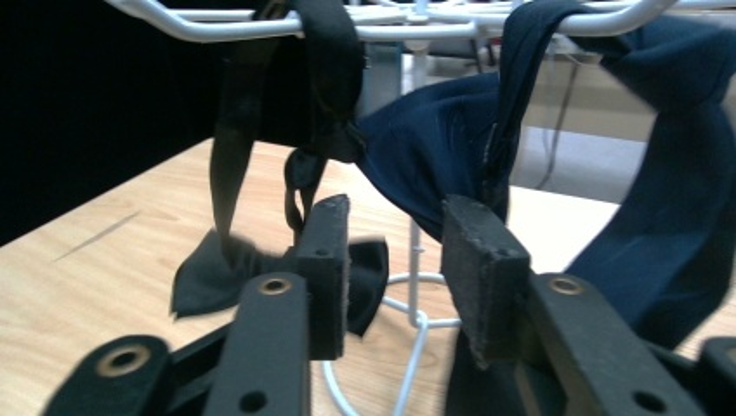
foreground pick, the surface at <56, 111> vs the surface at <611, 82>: the surface at <56, 111>
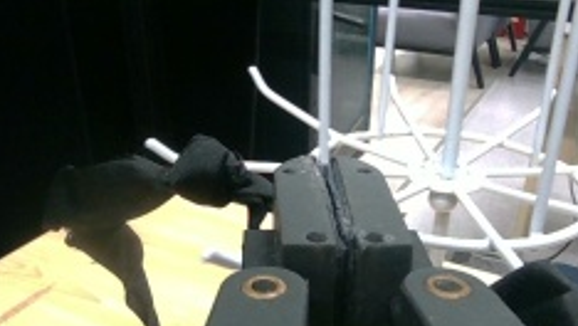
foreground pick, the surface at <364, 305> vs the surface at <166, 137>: the surface at <364, 305>
